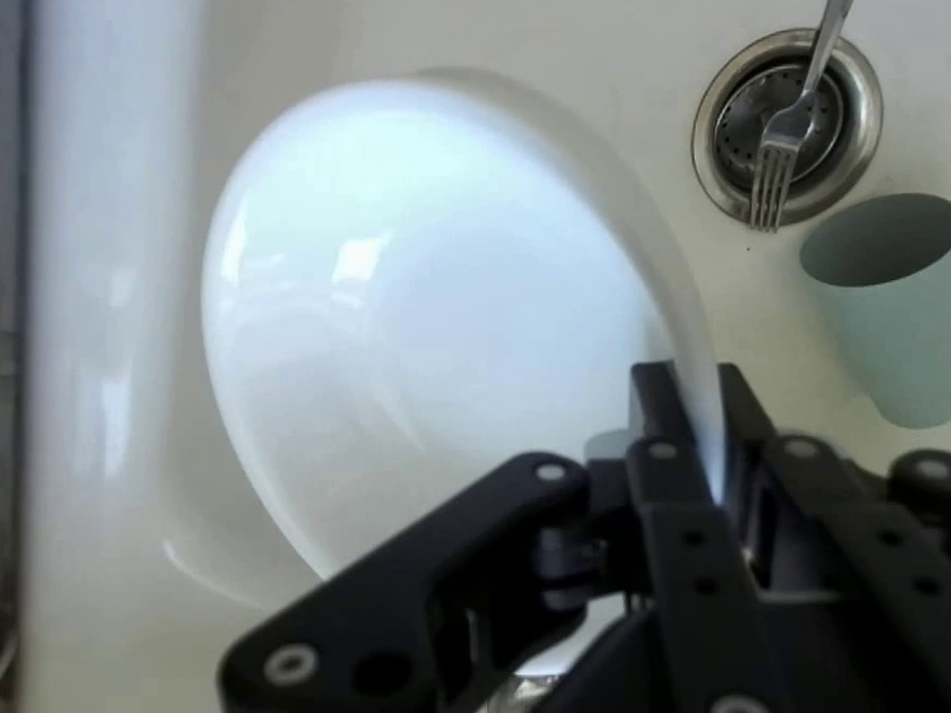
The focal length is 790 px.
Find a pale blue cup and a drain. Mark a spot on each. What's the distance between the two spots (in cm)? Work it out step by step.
Pale blue cup: at (882, 256), depth ≈ 43.8 cm
Drain: at (757, 83), depth ≈ 43.4 cm
Offset across the image ≈ 11.7 cm
Depth offset = 43.8 − 43.4 = 0.4 cm
Total distance = √(offset across the image² + depth offset²) = √(11.7² + 0.4²) = 11.7 cm
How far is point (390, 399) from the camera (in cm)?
21.5
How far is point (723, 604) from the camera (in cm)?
8.6
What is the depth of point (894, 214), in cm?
44.9
